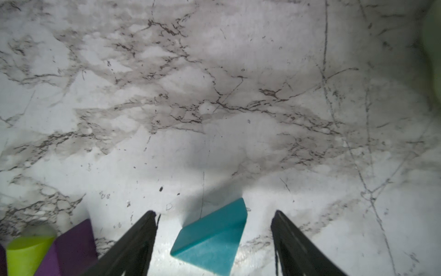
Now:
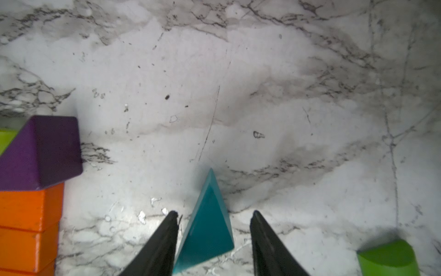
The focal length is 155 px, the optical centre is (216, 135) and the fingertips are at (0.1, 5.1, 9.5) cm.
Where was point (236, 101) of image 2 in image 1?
[220, 182]
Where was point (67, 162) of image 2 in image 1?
[85, 259]
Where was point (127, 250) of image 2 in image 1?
out of view
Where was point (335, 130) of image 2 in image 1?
[315, 194]
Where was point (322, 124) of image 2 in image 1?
[301, 190]
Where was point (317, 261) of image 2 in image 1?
out of view
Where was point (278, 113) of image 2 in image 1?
[259, 187]
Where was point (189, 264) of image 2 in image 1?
out of view
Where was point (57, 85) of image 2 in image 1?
[71, 193]
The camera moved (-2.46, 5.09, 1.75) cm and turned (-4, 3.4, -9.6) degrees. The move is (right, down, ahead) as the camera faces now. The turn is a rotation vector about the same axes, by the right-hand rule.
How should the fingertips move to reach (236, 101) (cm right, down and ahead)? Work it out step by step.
Same point in image 1: (220, 182)
Lens distortion: small, but non-square pixels can throw off triangulation
Depth ≈ 11.5 cm
Right of the camera ≈ 1.5 cm
Down from the camera ≈ -2.3 cm
From the fingertips = (right, down, depth) - fingertips = (1.5, -2.3, 11.5) - (0.1, 5.1, 9.5) = (1.4, -7.4, 2.0) cm
Is that point where the fingertips would close? no
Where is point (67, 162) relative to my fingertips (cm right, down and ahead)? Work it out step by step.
Same point in image 1: (85, 259)
Lens distortion: small, but non-square pixels can throw off triangulation
Depth ≈ 10.6 cm
Right of the camera = (x - centre x) × depth / focal length = (67 - 216) × 10.6 / 155 = -10.2 cm
Down from the camera = (y - centre y) × depth / focal length = (162 - 135) × 10.6 / 155 = 1.8 cm
From the fingertips = (right, down, depth) - fingertips = (-10.2, 1.8, 10.6) - (0.1, 5.1, 9.5) = (-10.3, -3.3, 1.1) cm
Is that point where the fingertips would close? no
